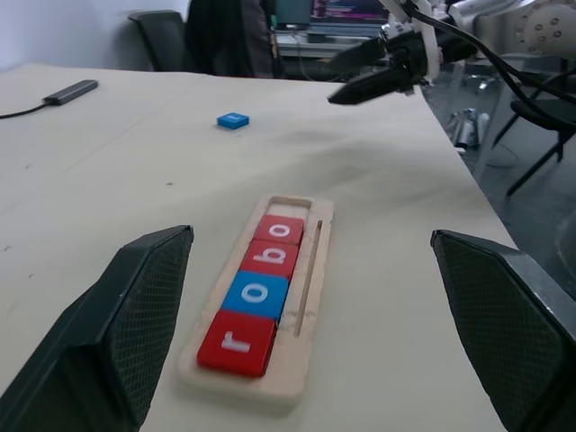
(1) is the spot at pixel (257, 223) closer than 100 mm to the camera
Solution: no
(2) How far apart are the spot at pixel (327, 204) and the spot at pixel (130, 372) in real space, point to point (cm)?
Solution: I get 22.6 cm.
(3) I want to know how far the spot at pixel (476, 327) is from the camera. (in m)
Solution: I'd say 0.080 m.
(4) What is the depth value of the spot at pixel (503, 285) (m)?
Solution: About 0.070 m.
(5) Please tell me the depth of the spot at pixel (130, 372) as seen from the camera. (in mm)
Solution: It's about 63 mm away.
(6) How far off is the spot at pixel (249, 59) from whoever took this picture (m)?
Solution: The spot at pixel (249, 59) sits about 0.978 m away.
